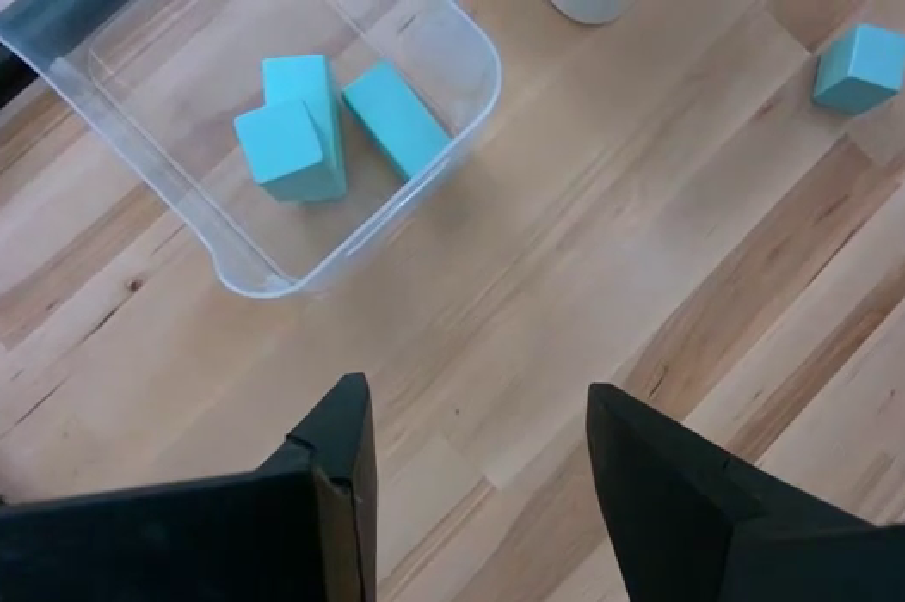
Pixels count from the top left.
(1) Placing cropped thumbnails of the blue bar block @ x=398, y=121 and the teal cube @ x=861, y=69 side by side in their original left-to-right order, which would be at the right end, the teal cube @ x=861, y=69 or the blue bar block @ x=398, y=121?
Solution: the teal cube
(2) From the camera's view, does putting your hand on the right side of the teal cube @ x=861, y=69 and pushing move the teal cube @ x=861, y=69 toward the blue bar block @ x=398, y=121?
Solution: yes
